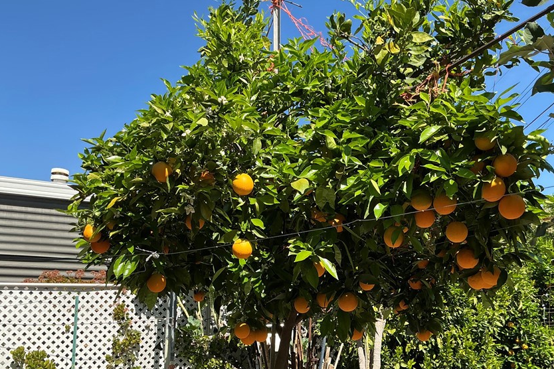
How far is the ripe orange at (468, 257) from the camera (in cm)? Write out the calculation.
Edges: (456, 259), (478, 259)
Real span ≈ 8.1 cm
Span in pixels = 478 − 456 = 22 px
Focal length ≈ 550 px
Distance from the camera = focal length × real span ÷ span in pixels = 550 × 8.1 ÷ 22 = 202.5 cm
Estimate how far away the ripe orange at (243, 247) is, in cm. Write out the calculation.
Edges: (231, 249), (252, 249)
Real span ≈ 8.3 cm
Span in pixels = 252 − 231 = 21 px
Distance from the camera = focal length × real span ÷ span in pixels = 550 × 8.3 ÷ 21 = 217.4 cm
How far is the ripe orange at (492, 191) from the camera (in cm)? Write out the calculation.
Edges: (494, 178), (494, 202)
Real span ≈ 8.1 cm
Span in pixels = 202 − 178 = 24 px
Distance from the camera = focal length × real span ÷ span in pixels = 550 × 8.1 ÷ 24 = 185.6 cm
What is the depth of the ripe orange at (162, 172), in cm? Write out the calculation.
Edges: (161, 161), (161, 183)
Real span ≈ 8.4 cm
Span in pixels = 183 − 161 = 22 px
Distance from the camera = focal length × real span ÷ span in pixels = 550 × 8.4 ÷ 22 = 210.0 cm
